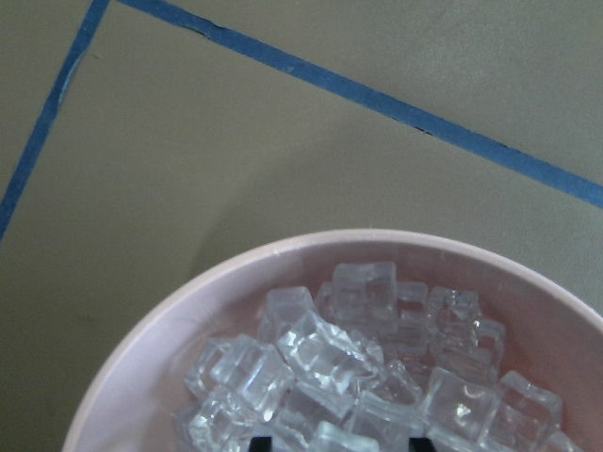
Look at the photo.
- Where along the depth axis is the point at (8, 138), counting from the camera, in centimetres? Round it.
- About 25 centimetres.
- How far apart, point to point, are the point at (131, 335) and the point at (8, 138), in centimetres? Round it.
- About 18 centimetres apart.
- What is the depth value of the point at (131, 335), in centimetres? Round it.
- 14 centimetres.
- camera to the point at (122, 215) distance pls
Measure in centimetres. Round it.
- The camera is 24 centimetres from the point at (122, 215).
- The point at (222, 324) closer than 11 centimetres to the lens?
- No
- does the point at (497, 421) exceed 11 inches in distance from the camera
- No
